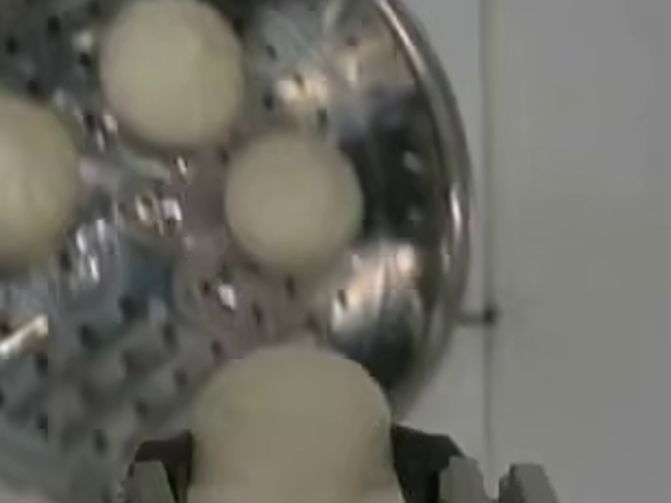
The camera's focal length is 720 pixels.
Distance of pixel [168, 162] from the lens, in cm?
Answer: 37.3 cm
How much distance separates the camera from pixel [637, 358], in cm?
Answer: 50.2 cm
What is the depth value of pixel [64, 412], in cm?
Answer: 32.2 cm
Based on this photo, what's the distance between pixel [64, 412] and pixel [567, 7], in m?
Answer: 0.519 m
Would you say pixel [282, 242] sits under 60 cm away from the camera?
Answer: Yes
